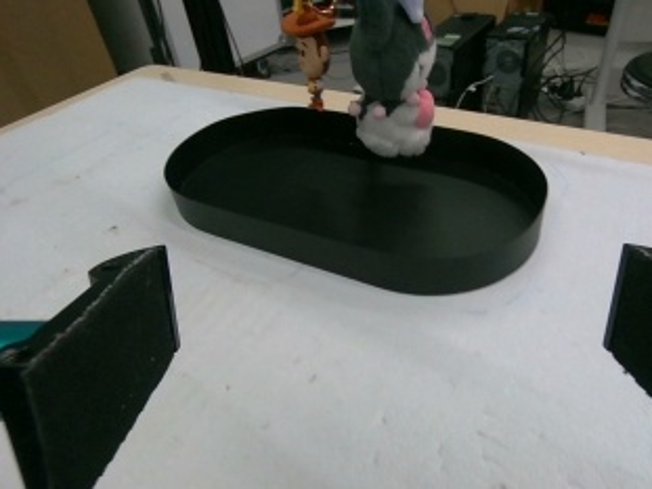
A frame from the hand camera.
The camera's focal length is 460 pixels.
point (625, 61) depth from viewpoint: 1.601 m
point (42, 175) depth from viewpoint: 0.456 m
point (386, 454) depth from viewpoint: 0.200 m
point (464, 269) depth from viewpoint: 0.253 m
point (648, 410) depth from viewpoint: 0.197 m
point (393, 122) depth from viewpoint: 0.328 m
